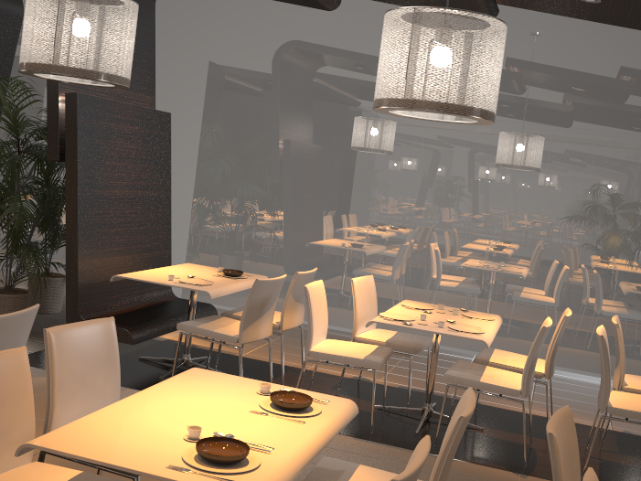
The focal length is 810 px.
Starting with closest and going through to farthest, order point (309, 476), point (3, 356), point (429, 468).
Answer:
1. point (3, 356)
2. point (309, 476)
3. point (429, 468)

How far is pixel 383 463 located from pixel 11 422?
96.9 inches

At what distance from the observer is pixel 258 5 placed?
835cm

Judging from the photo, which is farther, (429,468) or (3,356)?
(429,468)

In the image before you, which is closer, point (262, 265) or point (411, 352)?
point (411, 352)

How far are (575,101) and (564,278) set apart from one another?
167cm

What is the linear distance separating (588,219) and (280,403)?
5230 millimetres

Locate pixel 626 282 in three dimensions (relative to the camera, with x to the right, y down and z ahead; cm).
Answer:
(282, 38, 744)

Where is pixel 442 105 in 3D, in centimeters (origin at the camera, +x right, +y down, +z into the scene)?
(58, -64, 381)

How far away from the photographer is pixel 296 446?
273cm

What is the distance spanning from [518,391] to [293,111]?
4.27 m

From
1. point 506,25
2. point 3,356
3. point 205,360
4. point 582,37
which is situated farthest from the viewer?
point 582,37

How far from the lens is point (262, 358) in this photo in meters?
6.90

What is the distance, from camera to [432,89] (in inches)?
150

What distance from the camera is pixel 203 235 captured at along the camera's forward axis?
867 cm

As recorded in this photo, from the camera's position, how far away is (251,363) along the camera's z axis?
6.69 m

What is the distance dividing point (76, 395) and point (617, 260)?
218 inches

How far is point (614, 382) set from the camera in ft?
18.3

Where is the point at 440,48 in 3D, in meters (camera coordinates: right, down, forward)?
(0.57, -0.91, 3.79)

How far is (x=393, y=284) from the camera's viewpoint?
318 inches

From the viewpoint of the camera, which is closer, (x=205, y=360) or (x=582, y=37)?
(x=205, y=360)

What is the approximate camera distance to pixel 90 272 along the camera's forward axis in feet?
19.1

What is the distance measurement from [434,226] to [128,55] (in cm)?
408
